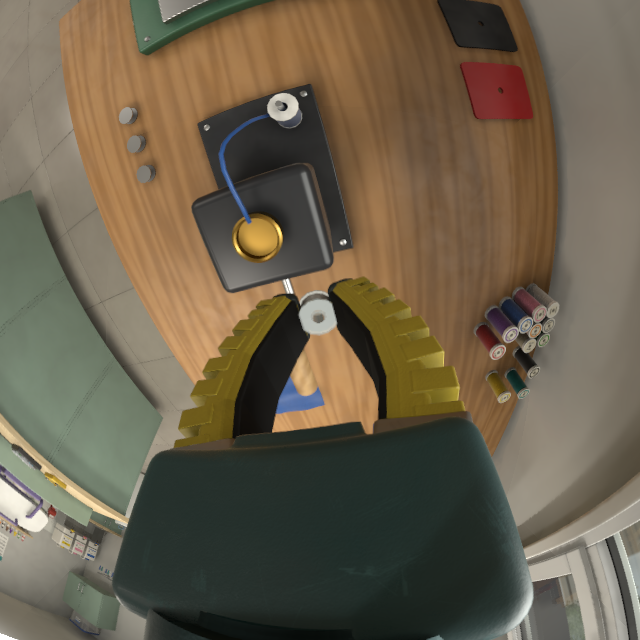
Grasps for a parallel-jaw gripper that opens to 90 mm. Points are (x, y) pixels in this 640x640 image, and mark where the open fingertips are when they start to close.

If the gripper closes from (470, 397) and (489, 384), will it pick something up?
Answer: No

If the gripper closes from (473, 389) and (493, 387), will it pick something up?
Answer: No

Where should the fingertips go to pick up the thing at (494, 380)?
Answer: [[486, 392], [507, 377]]

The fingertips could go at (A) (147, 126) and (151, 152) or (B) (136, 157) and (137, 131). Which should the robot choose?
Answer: B

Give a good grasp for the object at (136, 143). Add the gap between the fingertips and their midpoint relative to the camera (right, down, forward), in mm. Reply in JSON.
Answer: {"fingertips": [[136, 161], [140, 127]], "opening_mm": 42, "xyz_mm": [-205, -198, 215]}

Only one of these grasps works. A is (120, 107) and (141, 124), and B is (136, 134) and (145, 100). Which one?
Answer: A

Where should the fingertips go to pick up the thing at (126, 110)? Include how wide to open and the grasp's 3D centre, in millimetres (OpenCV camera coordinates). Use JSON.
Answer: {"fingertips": [[126, 132], [135, 99]], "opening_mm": 41, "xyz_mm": [-215, -231, 194]}

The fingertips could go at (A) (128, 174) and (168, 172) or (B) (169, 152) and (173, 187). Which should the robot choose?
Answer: A

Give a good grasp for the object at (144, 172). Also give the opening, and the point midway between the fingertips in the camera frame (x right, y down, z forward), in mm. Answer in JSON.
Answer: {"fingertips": [[146, 157], [149, 190]], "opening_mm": 41, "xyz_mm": [-196, -166, 236]}

